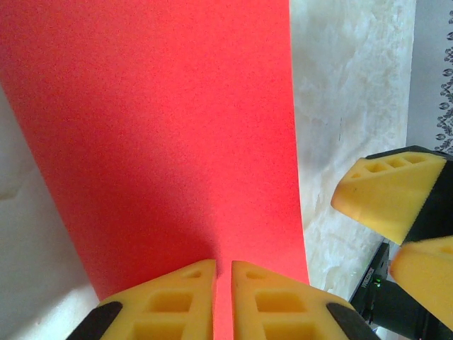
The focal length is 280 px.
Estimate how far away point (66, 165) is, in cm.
6.9
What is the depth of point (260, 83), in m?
0.093
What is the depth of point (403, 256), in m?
0.101
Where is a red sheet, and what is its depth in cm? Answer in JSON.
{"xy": [163, 142], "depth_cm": 7.7}
